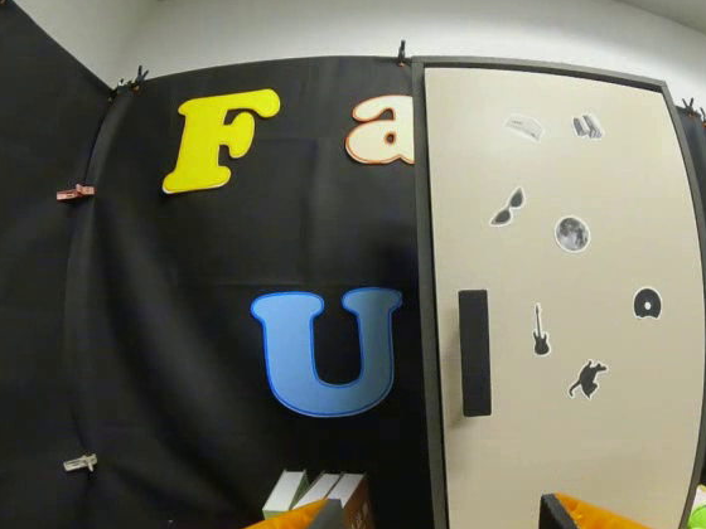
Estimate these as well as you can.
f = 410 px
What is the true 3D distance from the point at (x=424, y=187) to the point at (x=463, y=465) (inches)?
approx. 14.6 inches

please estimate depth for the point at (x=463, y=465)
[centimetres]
approx. 39.4 centimetres

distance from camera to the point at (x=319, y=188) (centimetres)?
approx. 93.3 centimetres

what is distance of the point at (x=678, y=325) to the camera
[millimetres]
approx. 371 millimetres

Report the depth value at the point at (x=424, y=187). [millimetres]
approx. 454 millimetres

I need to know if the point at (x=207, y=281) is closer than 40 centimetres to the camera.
nope

